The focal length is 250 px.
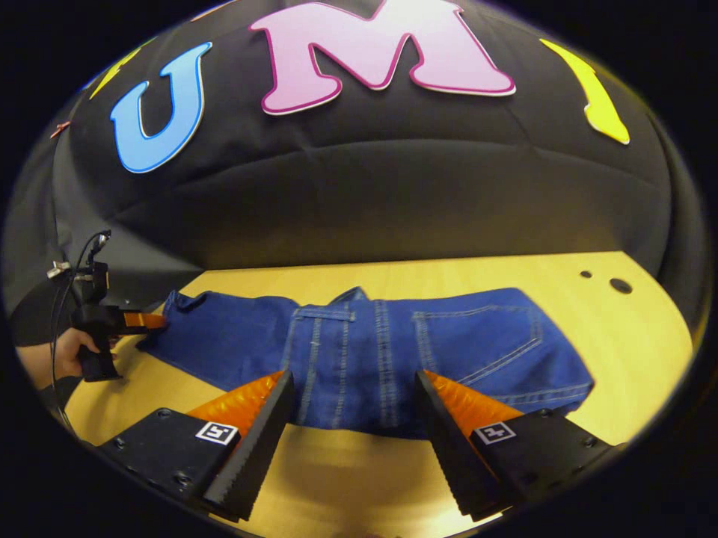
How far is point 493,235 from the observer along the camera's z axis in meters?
0.377

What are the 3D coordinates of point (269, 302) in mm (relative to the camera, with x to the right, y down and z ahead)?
(-132, 57, 332)

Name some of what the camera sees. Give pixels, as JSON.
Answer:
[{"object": "counter", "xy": [619, 329]}]

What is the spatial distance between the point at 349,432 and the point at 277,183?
15.81 inches

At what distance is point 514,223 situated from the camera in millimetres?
348

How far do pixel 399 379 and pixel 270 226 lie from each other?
1.239 ft

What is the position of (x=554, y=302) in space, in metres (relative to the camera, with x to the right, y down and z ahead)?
(0.294, 0.054, 0.267)

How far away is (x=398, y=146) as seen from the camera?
0.968 feet

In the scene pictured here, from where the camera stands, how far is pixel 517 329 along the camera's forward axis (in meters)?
0.196

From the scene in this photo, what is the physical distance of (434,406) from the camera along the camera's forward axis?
9.8cm

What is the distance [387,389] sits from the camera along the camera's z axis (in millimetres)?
187

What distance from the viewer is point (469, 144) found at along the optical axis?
0.893 ft

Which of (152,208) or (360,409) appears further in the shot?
(152,208)

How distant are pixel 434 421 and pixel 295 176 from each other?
390mm

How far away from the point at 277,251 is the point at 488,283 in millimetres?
413

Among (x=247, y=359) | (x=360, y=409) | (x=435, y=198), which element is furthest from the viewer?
(x=435, y=198)

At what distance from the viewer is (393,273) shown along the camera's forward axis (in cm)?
43.4

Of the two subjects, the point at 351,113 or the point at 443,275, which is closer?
the point at 351,113
